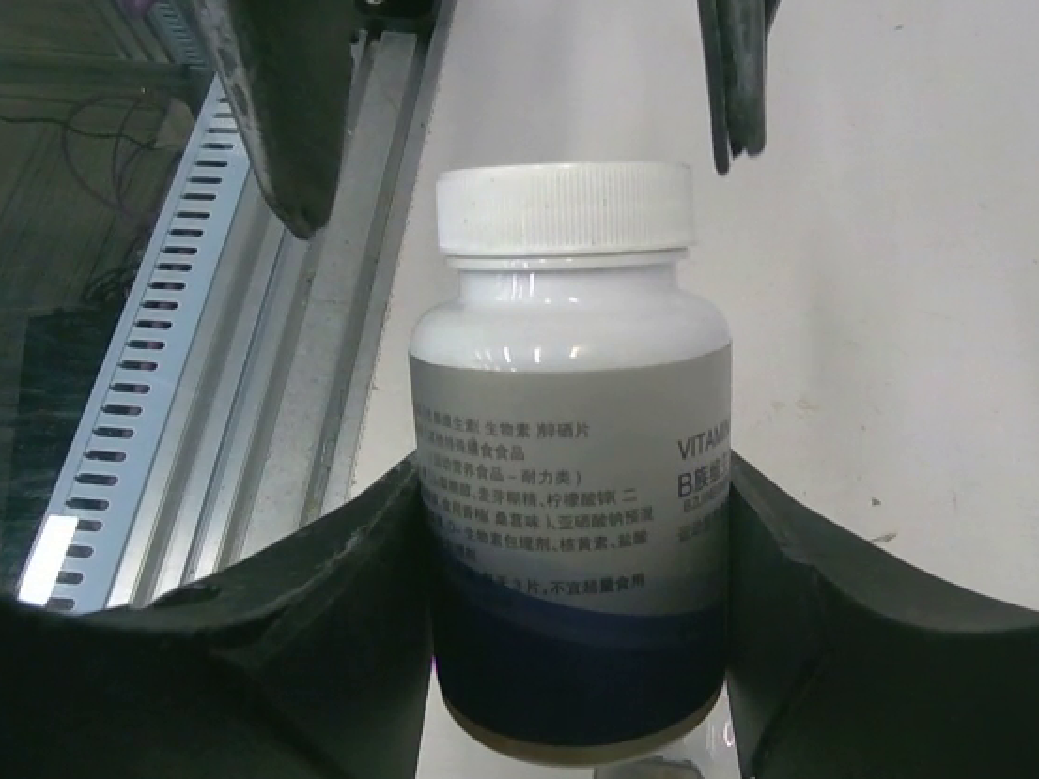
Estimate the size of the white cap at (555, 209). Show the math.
Physical size: about 3.5 cm
Endpoints: (439, 215), (691, 204)
Size in the image = sqrt((691 - 439)^2 + (215 - 204)^2) = 252 px
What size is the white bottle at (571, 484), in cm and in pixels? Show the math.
Physical size: about 8.4 cm
Endpoints: (571, 164), (571, 763)
Size in the image = 763 - 164 = 599 px
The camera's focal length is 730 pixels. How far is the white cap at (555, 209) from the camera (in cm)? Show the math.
Depth = focal length * physical size / size in the image = 730 * 3.5 / 252 = 10.1 cm
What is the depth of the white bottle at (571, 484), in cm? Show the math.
Depth = focal length * physical size / size in the image = 730 * 8.4 / 599 = 10.2 cm
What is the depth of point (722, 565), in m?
0.116
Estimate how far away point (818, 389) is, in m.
0.344
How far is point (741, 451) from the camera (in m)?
0.330
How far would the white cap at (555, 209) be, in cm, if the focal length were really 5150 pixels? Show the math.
Depth = focal length * physical size / size in the image = 5150 * 3.5 / 252 = 71.5 cm
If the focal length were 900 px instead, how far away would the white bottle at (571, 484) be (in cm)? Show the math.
Depth = focal length * physical size / size in the image = 900 * 8.4 / 599 = 12.6 cm
